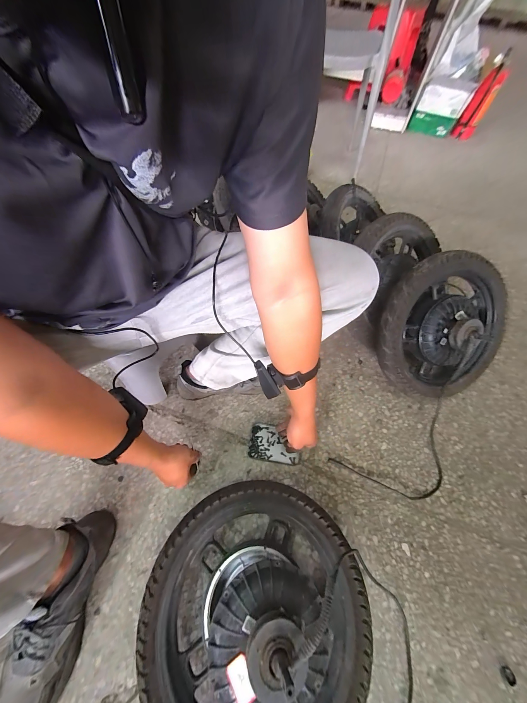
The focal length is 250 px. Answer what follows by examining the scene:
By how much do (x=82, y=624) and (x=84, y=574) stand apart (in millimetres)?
115

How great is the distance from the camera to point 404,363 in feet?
2.030

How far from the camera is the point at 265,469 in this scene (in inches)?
23.85

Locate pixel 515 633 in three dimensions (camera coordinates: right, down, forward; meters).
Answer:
(0.482, 0.538, 0.471)

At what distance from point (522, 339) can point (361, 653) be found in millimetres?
1079

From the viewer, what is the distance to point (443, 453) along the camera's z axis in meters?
0.642

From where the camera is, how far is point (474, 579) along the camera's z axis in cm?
51.2

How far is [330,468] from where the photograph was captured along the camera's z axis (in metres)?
0.612

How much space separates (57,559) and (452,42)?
2713 mm

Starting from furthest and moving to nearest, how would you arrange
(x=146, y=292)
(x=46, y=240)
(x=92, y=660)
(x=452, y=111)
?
(x=452, y=111) → (x=92, y=660) → (x=146, y=292) → (x=46, y=240)

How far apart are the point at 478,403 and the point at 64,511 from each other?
1.098 meters

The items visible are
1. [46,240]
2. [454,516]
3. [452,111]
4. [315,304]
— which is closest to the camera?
[46,240]

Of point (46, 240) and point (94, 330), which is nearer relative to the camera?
point (46, 240)

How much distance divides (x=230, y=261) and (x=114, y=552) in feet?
2.055

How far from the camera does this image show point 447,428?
677 mm

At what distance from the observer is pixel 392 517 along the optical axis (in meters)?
0.565

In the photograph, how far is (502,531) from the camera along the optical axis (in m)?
0.557

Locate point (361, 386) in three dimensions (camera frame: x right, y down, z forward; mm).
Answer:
(289, 103, 731)

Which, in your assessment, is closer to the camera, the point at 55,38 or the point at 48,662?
the point at 55,38

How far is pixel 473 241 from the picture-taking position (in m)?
1.227

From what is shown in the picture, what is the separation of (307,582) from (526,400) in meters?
0.811

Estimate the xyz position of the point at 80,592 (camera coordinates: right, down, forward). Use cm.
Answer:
(-31.6, 41.5, 42.6)

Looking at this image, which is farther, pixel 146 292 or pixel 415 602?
pixel 415 602
